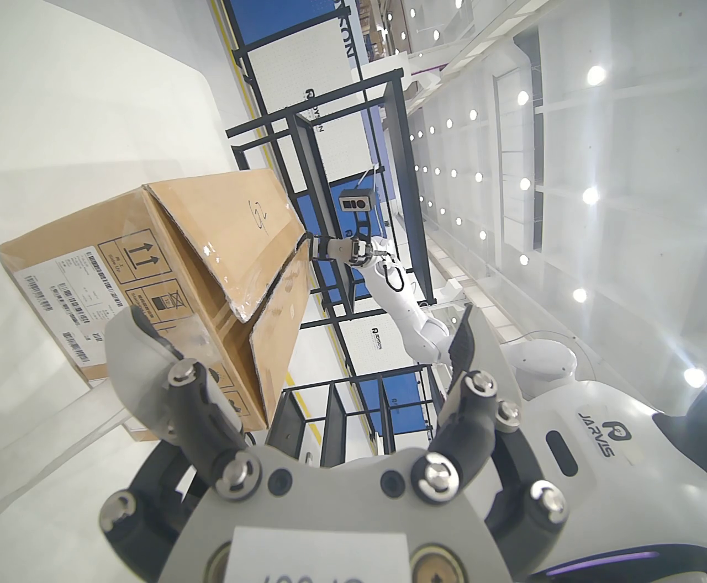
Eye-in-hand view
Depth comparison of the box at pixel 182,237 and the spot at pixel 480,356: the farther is the box at pixel 182,237.
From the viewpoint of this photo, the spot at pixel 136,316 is 83mm away.
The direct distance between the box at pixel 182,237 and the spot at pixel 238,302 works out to 62mm.
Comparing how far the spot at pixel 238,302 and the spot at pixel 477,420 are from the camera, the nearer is the spot at pixel 477,420.
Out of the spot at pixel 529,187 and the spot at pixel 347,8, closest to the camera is the spot at pixel 347,8.
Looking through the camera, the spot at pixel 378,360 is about 3982mm away.
